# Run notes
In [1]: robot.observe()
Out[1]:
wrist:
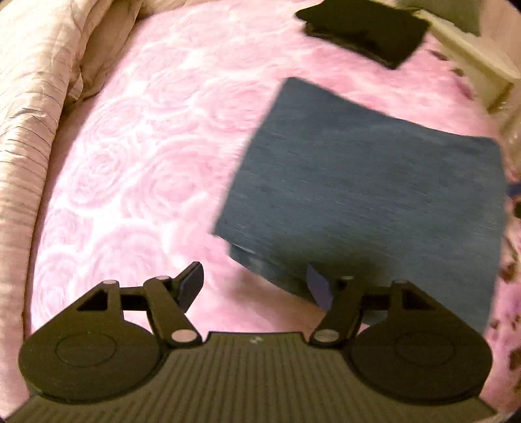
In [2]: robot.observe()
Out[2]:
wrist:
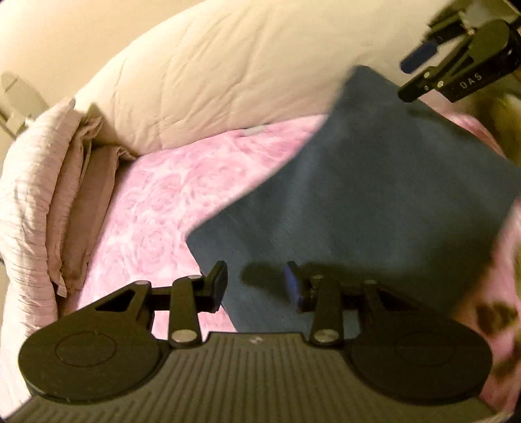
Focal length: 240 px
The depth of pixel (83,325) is 5.6 cm.
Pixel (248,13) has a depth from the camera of 30.2 cm.
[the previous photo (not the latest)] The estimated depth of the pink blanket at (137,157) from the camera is 31.3 cm.
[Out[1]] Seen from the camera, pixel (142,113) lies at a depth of 34.5 cm.
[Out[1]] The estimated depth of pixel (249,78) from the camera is 34.6 cm.
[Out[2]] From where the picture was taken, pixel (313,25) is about 28.5 cm away.
